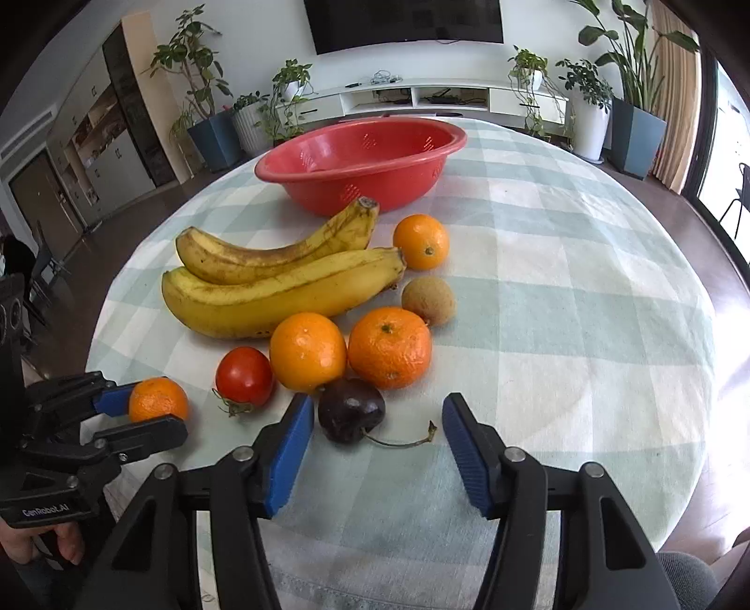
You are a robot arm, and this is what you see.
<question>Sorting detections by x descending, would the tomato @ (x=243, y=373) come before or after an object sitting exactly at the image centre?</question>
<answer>After</answer>
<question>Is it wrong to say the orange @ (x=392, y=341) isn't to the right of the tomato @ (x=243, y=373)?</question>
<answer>Yes</answer>
